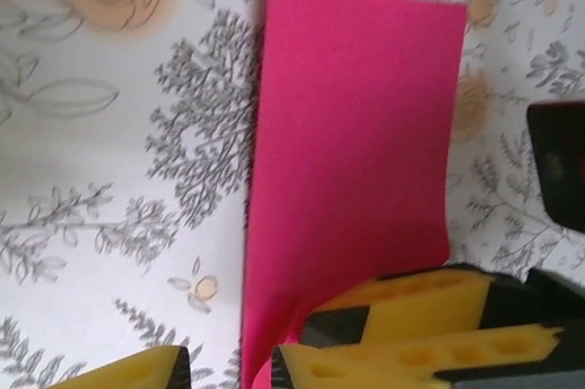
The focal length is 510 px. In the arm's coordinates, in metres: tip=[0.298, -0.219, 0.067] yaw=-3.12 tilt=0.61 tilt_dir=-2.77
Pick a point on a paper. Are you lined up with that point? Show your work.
Paper: pixel (362, 67)
Where the gripper would land if it went straight down: (121, 269)
Error right in the image ≈ 0.082 m
Error up in the image ≈ 0.049 m
Image right, in the arm's axes = (cos(yaw), sin(yaw)) = (cos(-3.12), sin(-3.12)) = (-1.000, -0.022)
Image up, in the arm's axes = (-sin(yaw), cos(yaw)) = (0.022, -1.000)
Move = error right * image right + error up * image up = 0.082 * (-1.000, -0.022) + 0.049 * (0.022, -1.000) = (-0.081, -0.051) m
New position = tip + move = (0.298, -0.219) + (-0.081, -0.051) = (0.217, -0.270) m
Length of the move = sqrt((-0.081)^2 + (-0.051)^2) = 0.096 m
Lined up (within 0.02 m)? 0.096 >= 0.02, so no
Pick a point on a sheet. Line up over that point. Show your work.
Sheet: pixel (28, 37)
Where the gripper would land if it went straight down: (121, 269)
Error right in the image ≈ -0.018 m
Error up in the image ≈ 0.059 m
Image right, in the arm's axes = (cos(yaw), sin(yaw)) = (cos(-3.12), sin(-3.12)) = (-1.000, -0.022)
Image up, in the arm's axes = (-sin(yaw), cos(yaw)) = (0.022, -1.000)
Move = error right * image right + error up * image up = -0.018 * (-1.000, -0.022) + 0.059 * (0.022, -1.000) = (0.019, -0.059) m
New position = tip + move = (0.298, -0.219) + (0.019, -0.059) = (0.317, -0.278) m
Length of the move = sqrt(0.019^2 + (-0.059)^2) = 0.062 m
Lined up already (within 0.02 m)? 0.062 >= 0.02, so no
